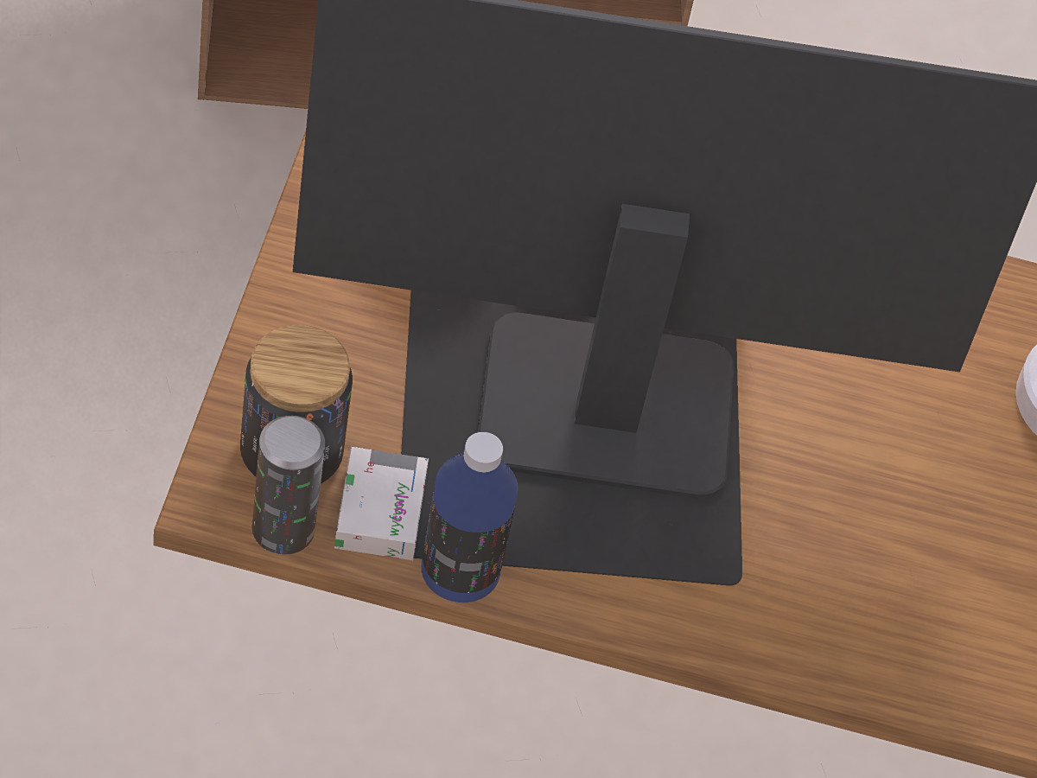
Please report the distance between the lens and the monitor at [654, 210]. (Unit: feet)
Answer: 7.7
Which is nearer to the camera, would you say: the spot at [281, 131] or the bottle at [469, 521]?
Answer: bottle at [469, 521]
Please compute the straight-line distance between the can at [288, 484] and the bottle at [469, 521]. (Unit: feet)
Answer: 0.5
Would you say the box at [381, 503] sits under 4 feet away from the camera? True or false?
Answer: false
Please tell me the depth of the spot at [159, 502] as seen from the camera. (Unit: feet)
Answer: 11.1
